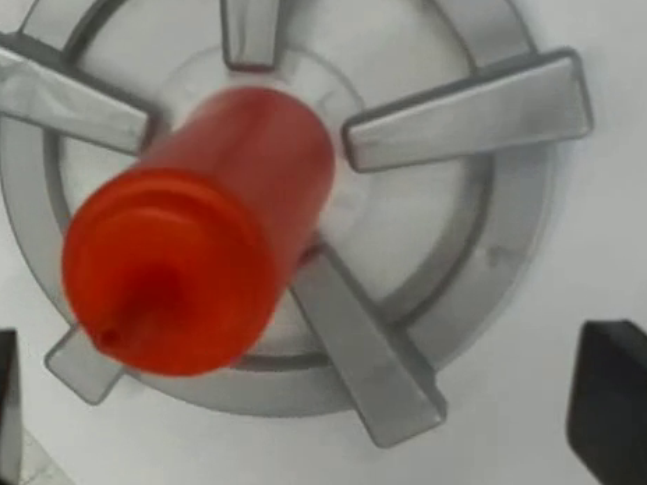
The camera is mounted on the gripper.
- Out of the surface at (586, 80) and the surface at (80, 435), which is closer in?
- The surface at (586, 80).
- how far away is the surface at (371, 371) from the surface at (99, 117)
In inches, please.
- 3 in.
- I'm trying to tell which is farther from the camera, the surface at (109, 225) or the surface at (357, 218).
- The surface at (357, 218).
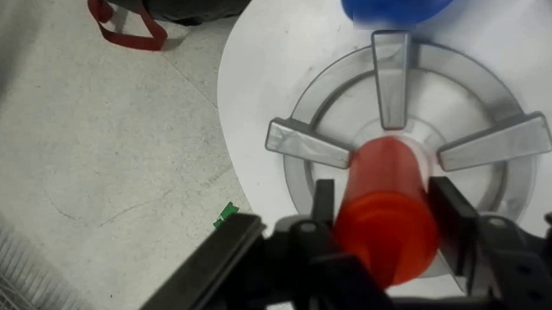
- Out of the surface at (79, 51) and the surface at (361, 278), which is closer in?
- The surface at (361, 278).
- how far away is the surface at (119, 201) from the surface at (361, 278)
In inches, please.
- 37 in.
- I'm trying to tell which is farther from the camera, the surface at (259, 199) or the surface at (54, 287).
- The surface at (54, 287).
